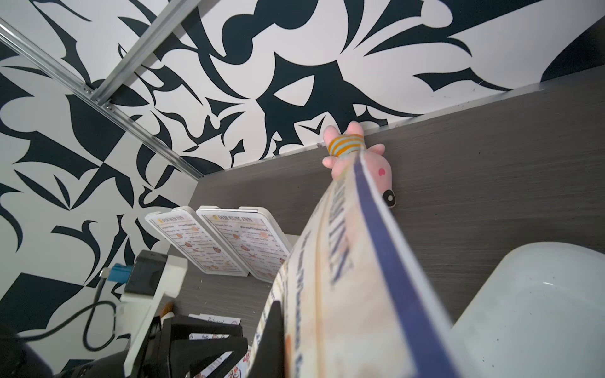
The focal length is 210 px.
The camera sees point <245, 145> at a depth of 72.5 cm.
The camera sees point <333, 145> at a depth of 48.1 cm.
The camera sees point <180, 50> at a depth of 50.4 cm.
